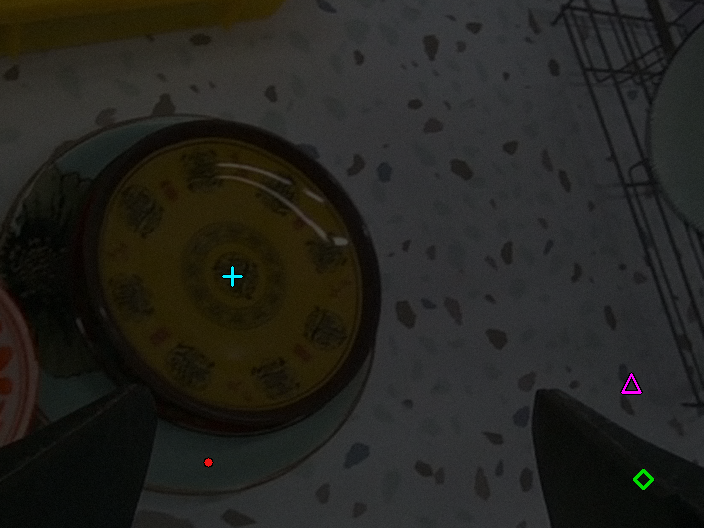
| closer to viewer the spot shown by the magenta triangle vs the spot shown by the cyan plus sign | The spot shown by the cyan plus sign |
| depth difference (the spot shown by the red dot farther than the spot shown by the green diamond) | 22 centimeters |
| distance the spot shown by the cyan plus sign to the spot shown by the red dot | 9 centimeters |
